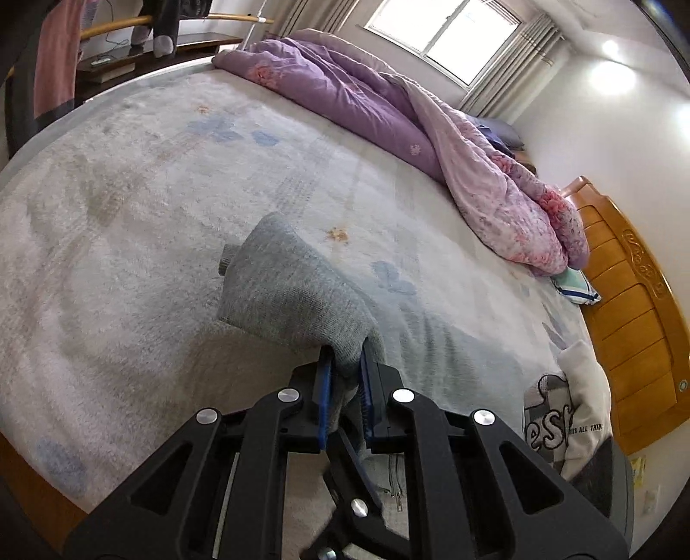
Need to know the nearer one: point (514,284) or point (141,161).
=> point (141,161)
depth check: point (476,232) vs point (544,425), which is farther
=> point (476,232)
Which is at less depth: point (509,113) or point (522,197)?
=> point (522,197)
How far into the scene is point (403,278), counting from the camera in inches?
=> 15.4
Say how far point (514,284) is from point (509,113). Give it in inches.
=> 112.5
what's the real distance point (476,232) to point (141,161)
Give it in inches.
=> 30.5
